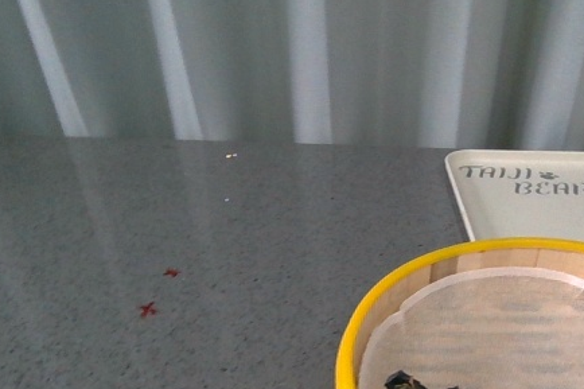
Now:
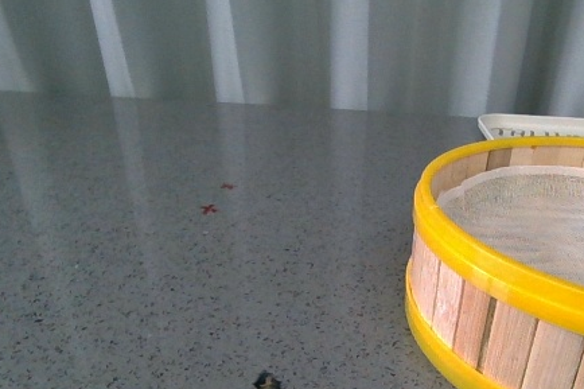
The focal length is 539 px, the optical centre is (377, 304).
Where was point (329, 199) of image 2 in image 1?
[276, 287]
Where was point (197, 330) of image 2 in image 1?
out of view
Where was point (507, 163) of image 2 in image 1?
[454, 270]
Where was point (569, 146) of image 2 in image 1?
[521, 247]
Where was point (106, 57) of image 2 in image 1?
[55, 97]
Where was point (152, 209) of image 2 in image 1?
[88, 312]
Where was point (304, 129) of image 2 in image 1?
[263, 177]
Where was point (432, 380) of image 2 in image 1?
out of view
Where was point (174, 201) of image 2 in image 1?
[112, 298]
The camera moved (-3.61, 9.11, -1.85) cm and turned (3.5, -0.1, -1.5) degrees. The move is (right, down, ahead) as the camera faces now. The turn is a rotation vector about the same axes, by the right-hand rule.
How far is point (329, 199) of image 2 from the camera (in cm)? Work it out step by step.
Same point in image 1: (276, 287)
Lens distortion: small
Corrected for the turn = (276, 287) rotated by (-3.5, 0.1, 1.5) degrees = (277, 317)
Shift in y = 317 - 199 = 118 px
Pixels from centre = 317 - 304 = 13 px
Depth = (focal length × move down - pixels from centre × move ahead) / shift = (539 × 9.11 - 13 × (-1.85)) / 118 = (4910.29 - (-24.05)) / 118 = 4934.34 / 118 = 41.8 cm
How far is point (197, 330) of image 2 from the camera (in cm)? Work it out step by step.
Same point in image 1: out of view, so can't triangulate
Estimated depth ≈ 26.3 cm
